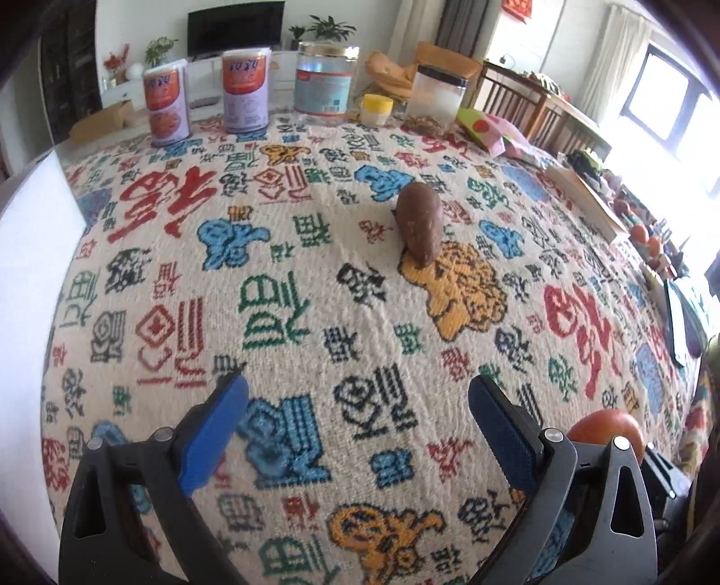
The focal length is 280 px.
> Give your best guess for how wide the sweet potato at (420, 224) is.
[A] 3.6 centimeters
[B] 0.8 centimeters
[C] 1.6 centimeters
[A]
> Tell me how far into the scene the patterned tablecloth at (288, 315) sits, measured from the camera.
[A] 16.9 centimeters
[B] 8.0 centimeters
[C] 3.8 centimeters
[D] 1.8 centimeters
[A]
